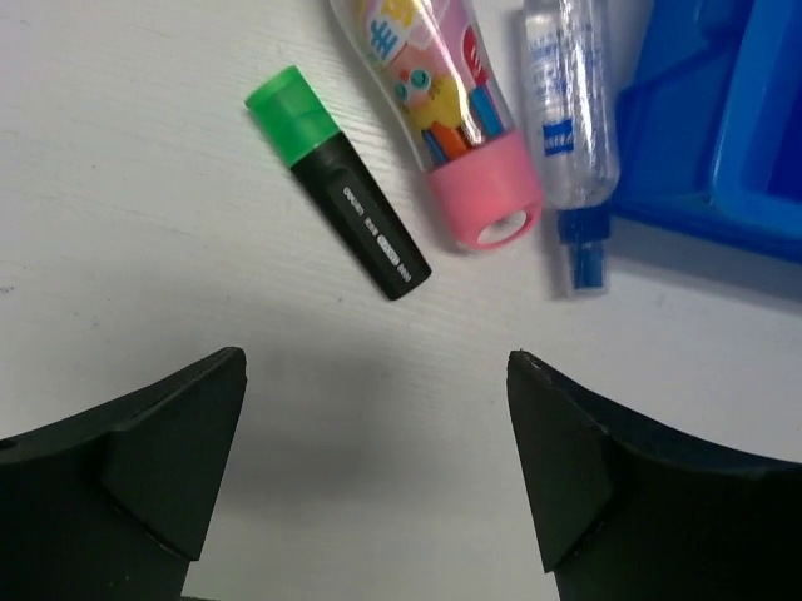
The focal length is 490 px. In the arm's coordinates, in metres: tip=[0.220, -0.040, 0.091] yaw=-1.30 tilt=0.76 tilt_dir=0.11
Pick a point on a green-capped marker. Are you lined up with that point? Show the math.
Green-capped marker: pixel (285, 107)
Spot straight below the gripper: (355, 317)
Error right in the picture ≈ -0.029 m
Error up in the picture ≈ 0.089 m
Picture right, in the arm's axes = (cos(yaw), sin(yaw)) = (cos(-1.30), sin(-1.30)) = (0.267, -0.964)
Picture up, in the arm's axes = (-sin(yaw), cos(yaw)) = (0.964, 0.267)
Move = error right × picture right + error up × picture up = -0.029 × (0.267, -0.964) + 0.089 × (0.964, 0.267) = (0.078, 0.052) m
New position = tip + move = (0.220, -0.040) + (0.078, 0.052) = (0.298, 0.012) m
Distance to move = √(0.078² + 0.052²) = 0.094 m
Lined up (within 0.02 m)? 0.094 ≥ 0.02, so no
